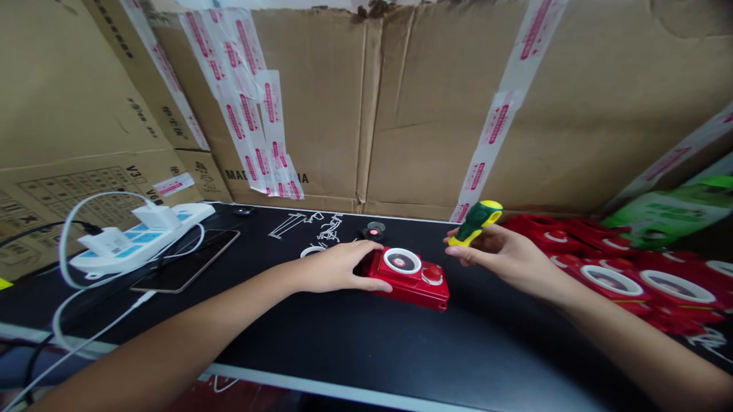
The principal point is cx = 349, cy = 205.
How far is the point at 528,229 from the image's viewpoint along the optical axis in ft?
1.348

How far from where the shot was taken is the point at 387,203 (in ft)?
1.594

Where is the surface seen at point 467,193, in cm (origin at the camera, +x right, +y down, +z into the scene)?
(28.5, -3.9, 43.1)

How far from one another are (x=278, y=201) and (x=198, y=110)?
1.006ft

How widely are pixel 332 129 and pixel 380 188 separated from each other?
0.208 metres

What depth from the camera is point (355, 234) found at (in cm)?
40.5

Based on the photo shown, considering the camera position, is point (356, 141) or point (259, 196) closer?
point (356, 141)

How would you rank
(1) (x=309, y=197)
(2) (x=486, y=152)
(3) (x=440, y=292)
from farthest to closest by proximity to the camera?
(1) (x=309, y=197)
(2) (x=486, y=152)
(3) (x=440, y=292)

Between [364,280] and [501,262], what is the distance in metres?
0.169

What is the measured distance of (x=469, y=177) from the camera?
40.7cm

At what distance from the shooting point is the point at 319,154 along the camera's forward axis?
414mm

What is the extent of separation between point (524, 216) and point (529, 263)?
0.302 m

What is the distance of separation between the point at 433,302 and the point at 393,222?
23.5 cm

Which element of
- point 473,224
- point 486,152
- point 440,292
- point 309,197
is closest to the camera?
point 473,224

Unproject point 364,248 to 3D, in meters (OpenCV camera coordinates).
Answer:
(0.024, 0.087, 0.273)

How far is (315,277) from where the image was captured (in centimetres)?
23.0

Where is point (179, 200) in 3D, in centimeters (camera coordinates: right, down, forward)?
(-45.9, -1.9, 48.6)

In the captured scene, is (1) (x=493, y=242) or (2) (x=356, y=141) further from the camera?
(2) (x=356, y=141)

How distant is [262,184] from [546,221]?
69.6cm

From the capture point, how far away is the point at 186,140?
1.354 feet

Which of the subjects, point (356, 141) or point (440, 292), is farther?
point (356, 141)

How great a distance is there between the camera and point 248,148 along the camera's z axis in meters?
0.420

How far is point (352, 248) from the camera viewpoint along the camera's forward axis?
26.5cm
